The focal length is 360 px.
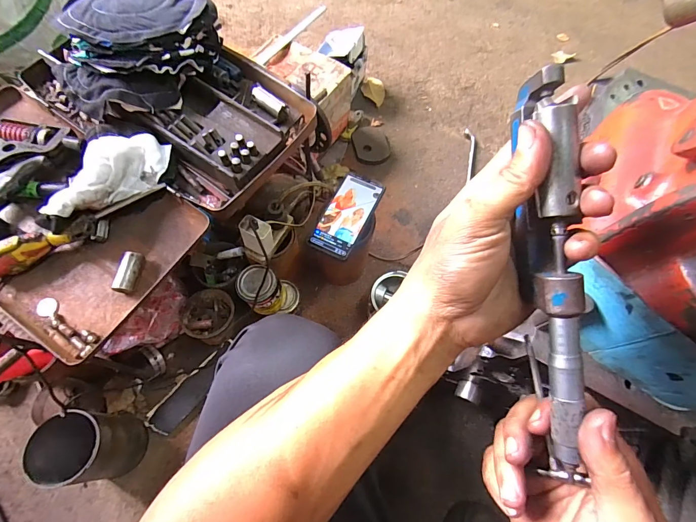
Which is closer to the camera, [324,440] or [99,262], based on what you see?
[324,440]

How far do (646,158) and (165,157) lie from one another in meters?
0.515

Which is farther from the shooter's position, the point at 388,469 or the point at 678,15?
the point at 388,469

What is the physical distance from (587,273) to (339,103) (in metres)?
0.687

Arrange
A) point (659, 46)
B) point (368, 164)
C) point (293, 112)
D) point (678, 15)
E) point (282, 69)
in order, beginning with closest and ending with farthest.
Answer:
point (678, 15), point (293, 112), point (282, 69), point (368, 164), point (659, 46)

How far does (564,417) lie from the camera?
0.201m

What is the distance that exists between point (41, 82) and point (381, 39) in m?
0.935

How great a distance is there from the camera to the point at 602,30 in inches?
46.67

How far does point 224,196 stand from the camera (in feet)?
1.466

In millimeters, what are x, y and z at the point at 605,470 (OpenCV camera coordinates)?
(131, 106, 183)

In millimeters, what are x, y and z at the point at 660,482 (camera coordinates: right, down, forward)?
(542, 384, 625)

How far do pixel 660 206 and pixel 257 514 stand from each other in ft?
1.079

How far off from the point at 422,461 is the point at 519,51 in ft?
3.939

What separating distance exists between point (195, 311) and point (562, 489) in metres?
0.626

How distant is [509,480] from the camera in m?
0.220

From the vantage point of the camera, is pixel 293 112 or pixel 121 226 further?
pixel 293 112

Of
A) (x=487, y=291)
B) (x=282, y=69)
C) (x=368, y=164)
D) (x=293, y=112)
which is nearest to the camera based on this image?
(x=487, y=291)

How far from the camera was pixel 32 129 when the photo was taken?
1.441 ft

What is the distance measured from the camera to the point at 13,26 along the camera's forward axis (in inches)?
22.69

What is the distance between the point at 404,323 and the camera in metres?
0.220

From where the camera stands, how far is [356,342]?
0.751 ft

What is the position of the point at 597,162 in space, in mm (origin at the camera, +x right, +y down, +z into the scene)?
(124, -49, 179)

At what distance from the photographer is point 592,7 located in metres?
1.246
